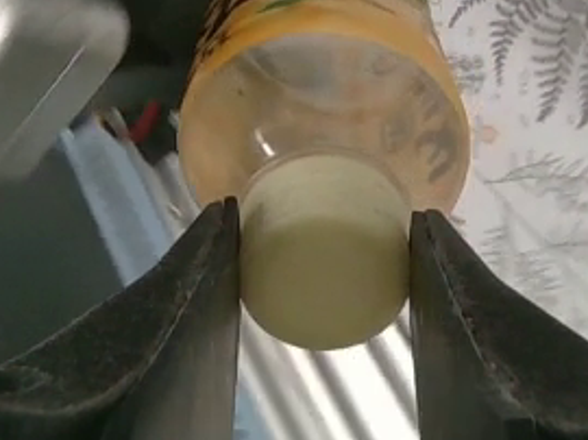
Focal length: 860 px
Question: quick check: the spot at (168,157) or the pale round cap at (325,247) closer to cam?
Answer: The pale round cap at (325,247)

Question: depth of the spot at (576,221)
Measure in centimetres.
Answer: 40.2 centimetres

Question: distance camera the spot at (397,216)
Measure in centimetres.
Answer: 14.8 centimetres

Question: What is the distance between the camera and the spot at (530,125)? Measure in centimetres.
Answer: 41.8 centimetres

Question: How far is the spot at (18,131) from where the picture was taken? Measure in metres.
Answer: 0.147 metres

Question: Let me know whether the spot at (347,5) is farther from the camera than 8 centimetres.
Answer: Yes

